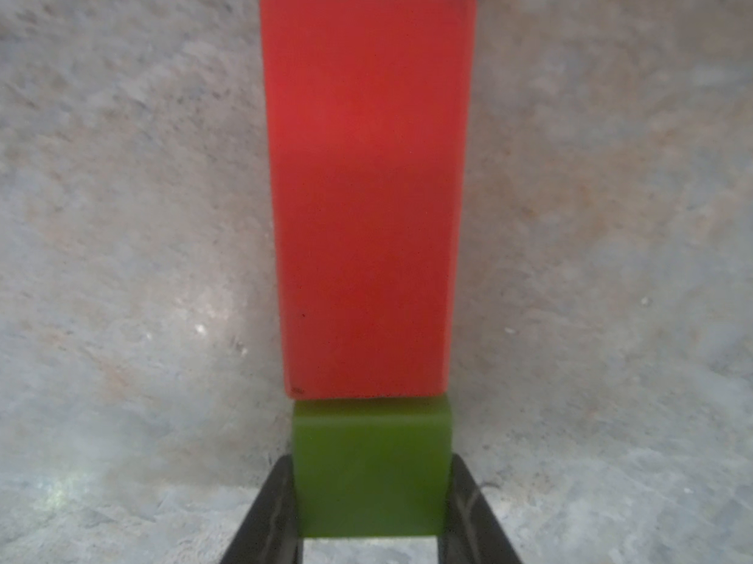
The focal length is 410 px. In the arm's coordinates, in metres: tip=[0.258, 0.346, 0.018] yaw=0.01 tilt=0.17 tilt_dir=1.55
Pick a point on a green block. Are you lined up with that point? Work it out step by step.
Green block: pixel (370, 448)
Where the gripper would land: (371, 468)
Gap right in the image ≈ 0.000 m
Gap up in the image ≈ 0.018 m
Image right, in the arm's axes = (cos(yaw), sin(yaw)) = (cos(0.01), sin(0.01)) = (1.000, 0.010)
Image up, in the arm's axes = (-sin(yaw), cos(yaw)) = (-0.010, 1.000)
Move = gap right · image right + gap up · image up = 0.000 · (1.000, 0.010) + 0.018 · (-0.010, 1.000) = (0.000, 0.018) m
Goal = tip + move = (0.258, 0.346) + (0.000, 0.018) = (0.258, 0.364) m
Length of the move = √(0.000² + 0.018²) = 0.018 m
Lined up (within 0.02 m)? 0.018 < 0.02, so yes
